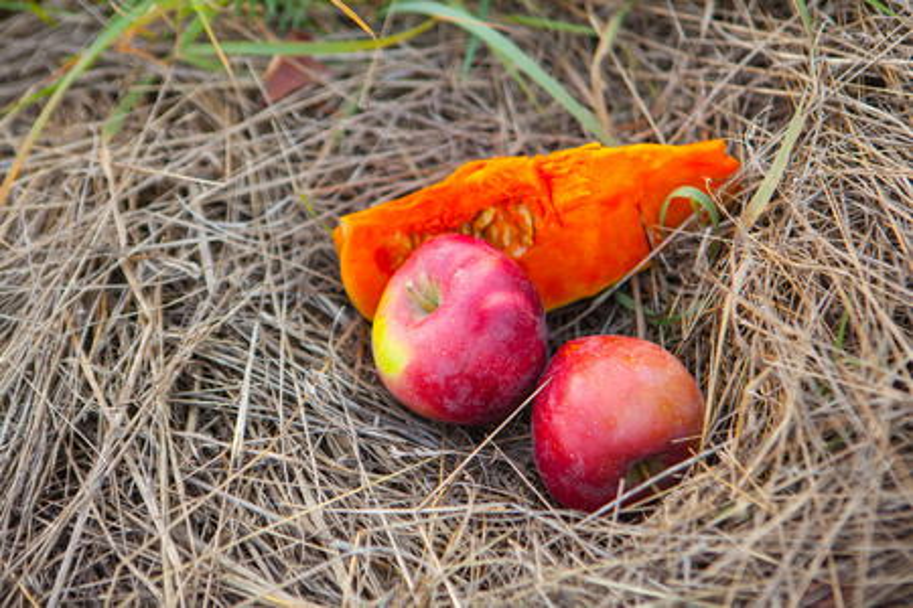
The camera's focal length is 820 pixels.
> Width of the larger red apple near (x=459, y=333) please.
2.9 inches
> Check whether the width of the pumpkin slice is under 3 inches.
yes
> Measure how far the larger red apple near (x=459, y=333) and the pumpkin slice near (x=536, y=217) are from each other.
2.8 inches
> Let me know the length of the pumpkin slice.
6.7 inches
